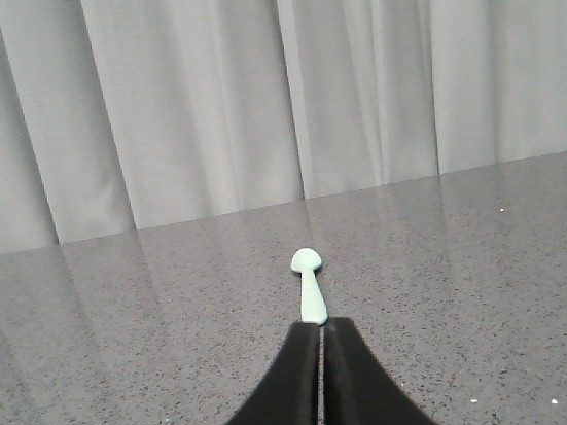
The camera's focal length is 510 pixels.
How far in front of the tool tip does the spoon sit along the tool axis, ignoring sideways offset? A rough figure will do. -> 0.38 m
